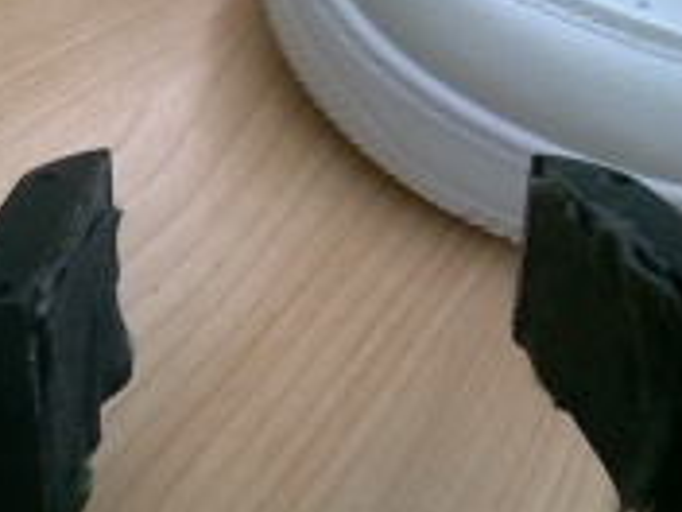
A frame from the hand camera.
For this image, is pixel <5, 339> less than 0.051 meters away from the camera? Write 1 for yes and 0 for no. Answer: 0
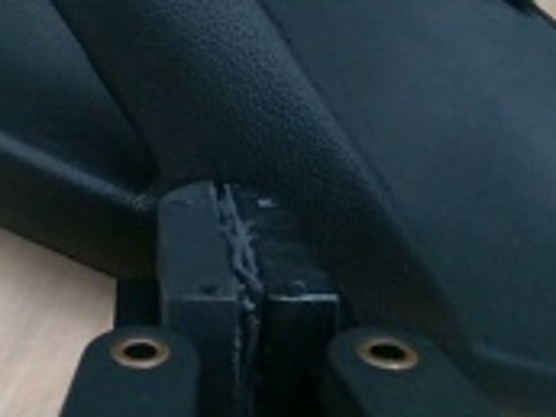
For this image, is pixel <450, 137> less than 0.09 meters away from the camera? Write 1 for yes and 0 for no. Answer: 0
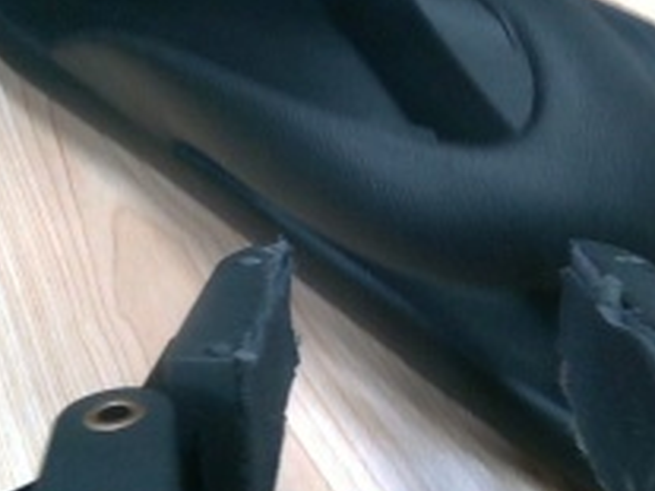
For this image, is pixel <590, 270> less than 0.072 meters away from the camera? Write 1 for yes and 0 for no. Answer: 0
